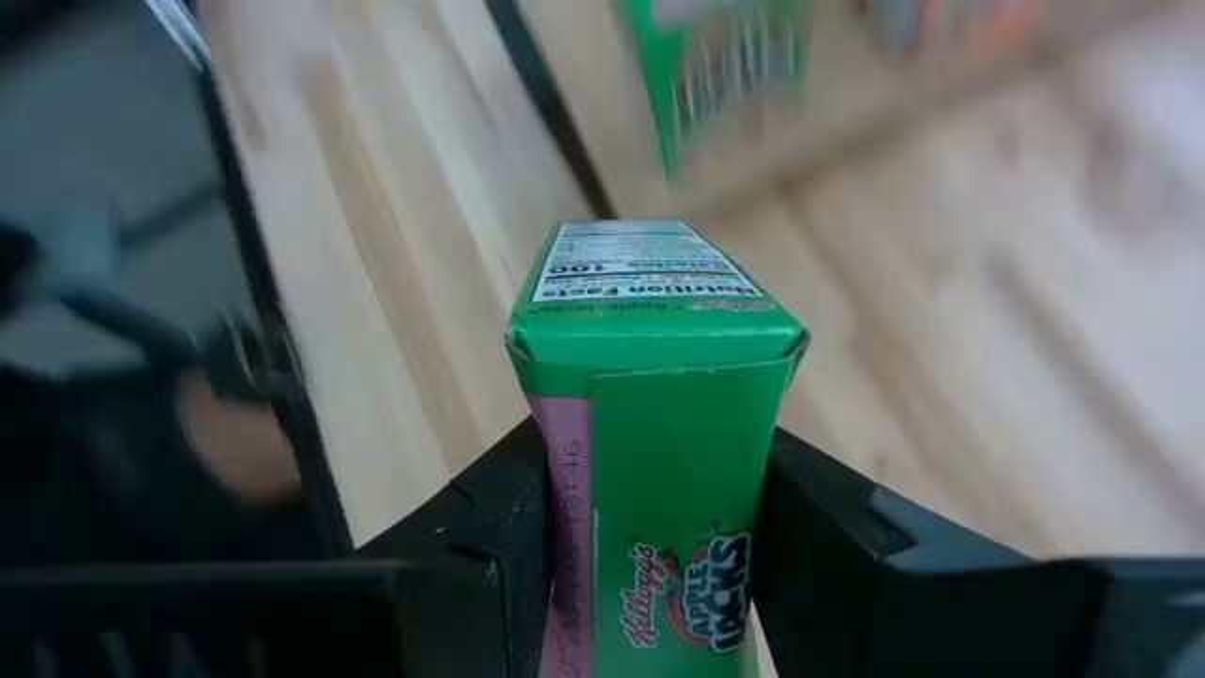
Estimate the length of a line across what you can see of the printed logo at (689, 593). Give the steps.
Physical size ≈ 1.8 cm
Edges: (624, 593), (748, 593)
Size in the image = 748 - 624 = 124 px
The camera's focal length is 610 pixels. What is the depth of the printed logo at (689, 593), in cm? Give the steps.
Distance = focal length * physical size / size in the image = 610 * 1.8 / 124 = 8.9 cm
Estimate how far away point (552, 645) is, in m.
0.092
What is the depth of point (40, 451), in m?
0.430
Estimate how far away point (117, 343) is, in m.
0.442
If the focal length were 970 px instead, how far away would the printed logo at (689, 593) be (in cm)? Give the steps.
Distance = focal length * physical size / size in the image = 970 * 1.8 / 124 = 14.1 cm
